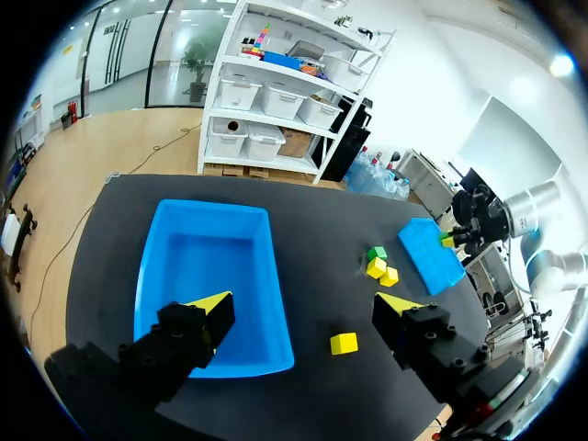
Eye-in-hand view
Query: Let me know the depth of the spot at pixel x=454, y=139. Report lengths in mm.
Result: 2644 millimeters.
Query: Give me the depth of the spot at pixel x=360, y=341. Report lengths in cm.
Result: Somewhere near 27.8 centimeters.
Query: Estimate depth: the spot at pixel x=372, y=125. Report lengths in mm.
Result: About 2224 millimeters from the camera.
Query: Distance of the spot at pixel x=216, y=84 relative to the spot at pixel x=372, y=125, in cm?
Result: roughly 201.8 centimeters
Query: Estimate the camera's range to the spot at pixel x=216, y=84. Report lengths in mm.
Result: 936 millimeters or so.
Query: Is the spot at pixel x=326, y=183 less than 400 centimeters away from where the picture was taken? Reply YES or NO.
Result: YES.
